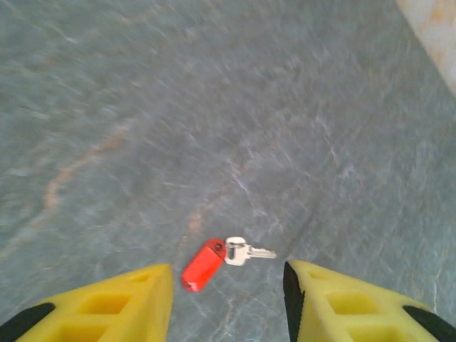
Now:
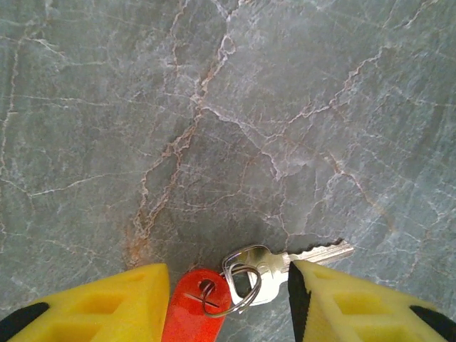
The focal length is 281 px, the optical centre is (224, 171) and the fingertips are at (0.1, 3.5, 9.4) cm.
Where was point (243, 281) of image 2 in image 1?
[231, 252]
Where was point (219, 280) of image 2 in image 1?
[223, 246]
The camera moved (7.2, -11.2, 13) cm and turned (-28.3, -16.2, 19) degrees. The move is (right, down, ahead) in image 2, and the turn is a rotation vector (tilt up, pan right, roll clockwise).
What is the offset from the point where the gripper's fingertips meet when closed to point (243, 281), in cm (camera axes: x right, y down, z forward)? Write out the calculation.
In image 1: (231, 252)
Lens distortion: small
Without the rotation = (231, 252) rotated by (28.3, 16.2, -19) degrees = (317, 91)
Shift in y = 91 - 281 = -190 px
Pixels from centre = 91 - 171 = -80 px
Depth = (focal length * move down - pixels from centre * move ahead) / shift = (281 * (-11.2) - (-80) * 13) / (-190) = (-3147.2 - (-1040)) / (-190) = -2107.2 / (-190) = 11.1 cm
Right of the camera = (x - centre x) * depth / focal length = (243 - 224) * 11.1 / 281 = 0.8 cm
Down from the camera = (y - centre y) * depth / focal length = (281 - 171) * 11.1 / 281 = 4.3 cm
Offset = (right, down, depth) - fingertips = (0.8, 4.3, 11.1) - (0.1, 3.5, 9.4) = (0.7, 0.8, 1.7) cm
Would closing now pinch that exact spot? maybe
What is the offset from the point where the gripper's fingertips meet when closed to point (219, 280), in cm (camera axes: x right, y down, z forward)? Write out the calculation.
In image 1: (223, 246)
Lens distortion: small
Without the rotation = (223, 246) rotated by (28.3, 16.2, -19) degrees = (307, 88)
Shift in y = 88 - 280 = -192 px
Pixels from centre = 88 - 171 = -83 px
Depth = (focal length * move down - pixels from centre * move ahead) / shift = (281 * (-11.2) - (-83) * 13) / (-192) = (-3147.2 - (-1079)) / (-192) = -2068.2 / (-192) = 10.8 cm
Right of the camera = (x - centre x) * depth / focal length = (219 - 224) * 10.8 / 281 = -0.2 cm
Down from the camera = (y - centre y) * depth / focal length = (280 - 171) * 10.8 / 281 = 4.2 cm
Offset = (right, down, depth) - fingertips = (-0.2, 4.2, 10.8) - (0.1, 3.5, 9.4) = (-0.3, 0.7, 1.4) cm
Would closing now pinch that exact spot? maybe
